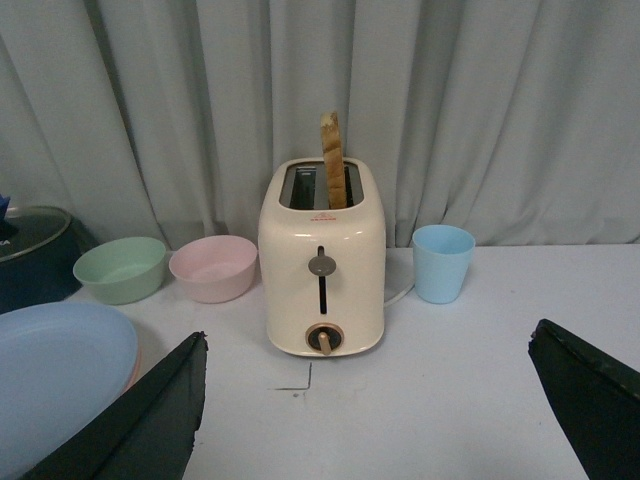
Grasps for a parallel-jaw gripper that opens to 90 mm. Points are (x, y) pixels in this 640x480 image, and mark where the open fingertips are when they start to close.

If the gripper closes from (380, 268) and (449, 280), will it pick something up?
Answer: No

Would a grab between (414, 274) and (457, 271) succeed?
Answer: No

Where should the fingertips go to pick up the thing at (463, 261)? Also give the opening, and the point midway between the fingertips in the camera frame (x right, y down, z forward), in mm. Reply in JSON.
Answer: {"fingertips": [[404, 265], [474, 277]], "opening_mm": 84, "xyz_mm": [146, 33, 490]}

